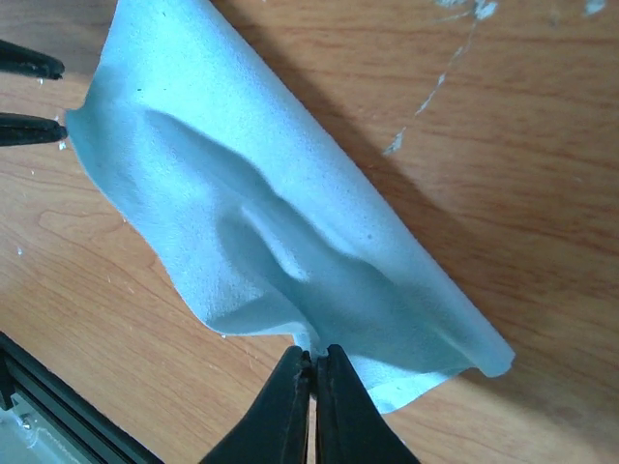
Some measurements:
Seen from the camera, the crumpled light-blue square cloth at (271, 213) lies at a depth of 103 millimeters.
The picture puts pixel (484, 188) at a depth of 78 millimeters.
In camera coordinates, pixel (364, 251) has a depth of 91 millimeters.
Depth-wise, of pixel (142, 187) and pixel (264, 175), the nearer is pixel (264, 175).
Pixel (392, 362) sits 98 millimeters from the camera.
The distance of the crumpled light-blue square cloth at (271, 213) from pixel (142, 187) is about 48 millimeters.
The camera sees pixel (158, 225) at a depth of 120 millimeters.
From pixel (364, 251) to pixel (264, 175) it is 33 millimeters.
